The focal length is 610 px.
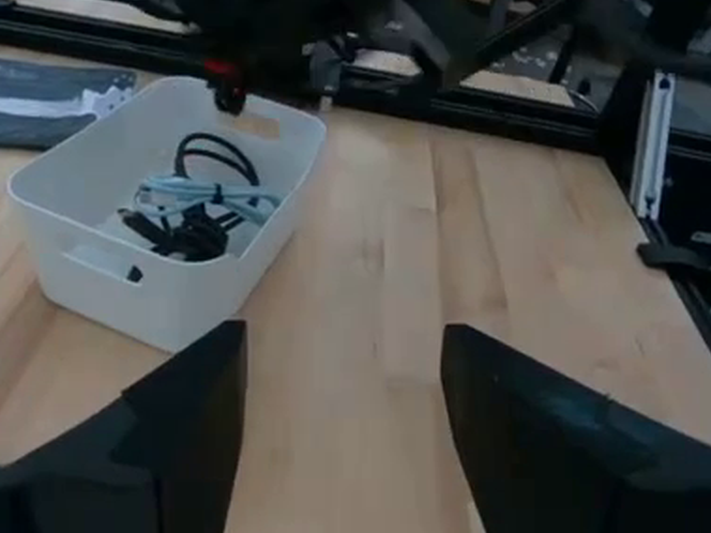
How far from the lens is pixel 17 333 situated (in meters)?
0.347

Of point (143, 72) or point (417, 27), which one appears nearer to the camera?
point (417, 27)

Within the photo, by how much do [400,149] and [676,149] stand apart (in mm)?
316

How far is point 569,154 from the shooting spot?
68.6 cm

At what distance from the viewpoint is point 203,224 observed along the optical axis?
384mm

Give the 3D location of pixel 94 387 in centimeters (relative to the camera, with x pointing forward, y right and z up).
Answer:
(33.2, -14.8, -6.8)

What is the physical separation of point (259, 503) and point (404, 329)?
0.532 feet

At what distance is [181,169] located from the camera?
1.480 feet

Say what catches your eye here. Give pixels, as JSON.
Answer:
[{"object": "tray", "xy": [79, 209]}, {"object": "plain black cable", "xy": [205, 158]}]

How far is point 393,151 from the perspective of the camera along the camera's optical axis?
24.19 inches

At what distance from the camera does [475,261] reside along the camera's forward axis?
49.9 centimetres

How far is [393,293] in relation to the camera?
1.468 feet

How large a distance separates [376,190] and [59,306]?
0.291 metres

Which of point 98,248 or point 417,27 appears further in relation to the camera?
point 98,248

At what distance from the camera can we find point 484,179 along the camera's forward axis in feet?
1.993

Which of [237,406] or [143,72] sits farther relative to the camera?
[143,72]

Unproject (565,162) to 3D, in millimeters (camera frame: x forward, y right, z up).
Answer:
(671, 223, 112)

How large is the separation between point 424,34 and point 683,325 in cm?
34.0
